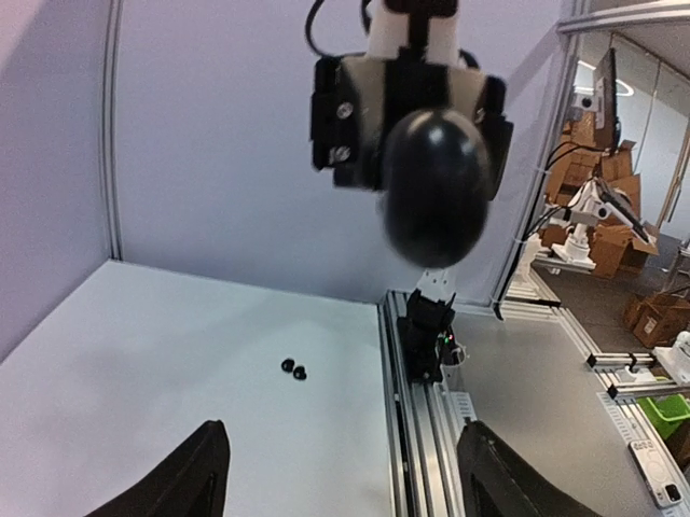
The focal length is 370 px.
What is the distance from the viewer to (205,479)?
0.075m

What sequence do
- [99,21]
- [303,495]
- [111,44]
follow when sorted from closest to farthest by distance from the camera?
1. [303,495]
2. [99,21]
3. [111,44]

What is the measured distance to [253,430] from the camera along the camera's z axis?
49.5 cm

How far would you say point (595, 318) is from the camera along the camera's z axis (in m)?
2.550

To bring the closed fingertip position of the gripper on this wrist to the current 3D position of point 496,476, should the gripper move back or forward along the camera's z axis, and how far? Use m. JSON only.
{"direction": "back", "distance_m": 0.026}

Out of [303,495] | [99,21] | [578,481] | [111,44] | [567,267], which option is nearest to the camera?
[303,495]

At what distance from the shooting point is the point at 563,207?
0.794 meters

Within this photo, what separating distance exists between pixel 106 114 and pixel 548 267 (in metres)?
1.516

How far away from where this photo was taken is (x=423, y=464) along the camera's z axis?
0.481 meters

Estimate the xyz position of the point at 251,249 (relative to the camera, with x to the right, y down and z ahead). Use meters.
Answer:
(-0.217, -0.010, 0.865)

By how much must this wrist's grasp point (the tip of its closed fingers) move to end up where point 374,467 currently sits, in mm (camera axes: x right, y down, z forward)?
(46, 257, 375)

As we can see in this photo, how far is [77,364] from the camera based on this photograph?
1.680ft

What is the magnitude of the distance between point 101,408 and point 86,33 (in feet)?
2.434

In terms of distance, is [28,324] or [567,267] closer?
[28,324]

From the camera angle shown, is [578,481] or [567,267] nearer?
[578,481]

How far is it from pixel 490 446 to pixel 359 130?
0.462ft

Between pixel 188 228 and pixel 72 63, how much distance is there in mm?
485

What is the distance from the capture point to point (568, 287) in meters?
3.034

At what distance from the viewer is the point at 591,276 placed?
11.037 feet

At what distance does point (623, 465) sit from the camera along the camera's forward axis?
1.510 ft

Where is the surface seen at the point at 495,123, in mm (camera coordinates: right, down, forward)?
(83, -70, 178)

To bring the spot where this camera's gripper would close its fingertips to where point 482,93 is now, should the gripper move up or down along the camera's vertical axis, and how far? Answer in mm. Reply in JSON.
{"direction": "up", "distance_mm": 128}

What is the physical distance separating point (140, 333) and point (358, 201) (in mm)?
538

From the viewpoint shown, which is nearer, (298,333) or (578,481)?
(578,481)

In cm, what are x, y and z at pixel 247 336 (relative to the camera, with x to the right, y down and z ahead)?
(-18.4, 16.2, 68.6)

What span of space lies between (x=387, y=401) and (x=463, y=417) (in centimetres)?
13.7

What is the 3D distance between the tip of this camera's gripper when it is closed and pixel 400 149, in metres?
0.078
